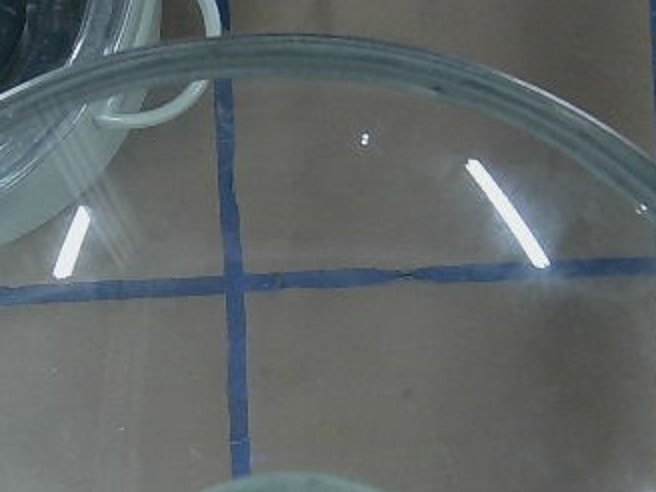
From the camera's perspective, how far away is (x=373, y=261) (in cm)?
50.8

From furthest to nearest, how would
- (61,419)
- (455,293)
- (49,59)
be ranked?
(455,293), (61,419), (49,59)

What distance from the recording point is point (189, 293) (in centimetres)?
49.3

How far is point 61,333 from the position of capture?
1.580ft

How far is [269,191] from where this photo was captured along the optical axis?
19.71 inches

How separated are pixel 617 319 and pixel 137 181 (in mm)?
272

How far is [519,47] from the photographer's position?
0.523 meters

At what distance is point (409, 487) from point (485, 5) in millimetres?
264

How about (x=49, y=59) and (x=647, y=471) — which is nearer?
(x=49, y=59)

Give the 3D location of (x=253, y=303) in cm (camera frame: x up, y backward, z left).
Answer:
(-3.1, -49.8, 4.0)

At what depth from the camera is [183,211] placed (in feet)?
1.618

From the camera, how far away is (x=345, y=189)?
507mm

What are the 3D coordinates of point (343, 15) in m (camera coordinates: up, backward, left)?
(0.124, -0.509, -0.007)

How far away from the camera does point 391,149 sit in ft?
1.677

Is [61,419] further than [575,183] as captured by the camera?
No

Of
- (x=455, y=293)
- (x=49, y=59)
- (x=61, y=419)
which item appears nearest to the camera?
(x=49, y=59)

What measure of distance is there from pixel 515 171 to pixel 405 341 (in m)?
0.110

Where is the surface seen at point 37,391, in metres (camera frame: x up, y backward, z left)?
(-0.077, -0.479, 0.154)

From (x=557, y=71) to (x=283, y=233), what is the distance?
173 mm

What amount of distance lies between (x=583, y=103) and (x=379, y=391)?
0.630 ft

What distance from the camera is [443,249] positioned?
1.687 ft

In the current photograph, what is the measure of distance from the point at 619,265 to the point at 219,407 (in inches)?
9.11
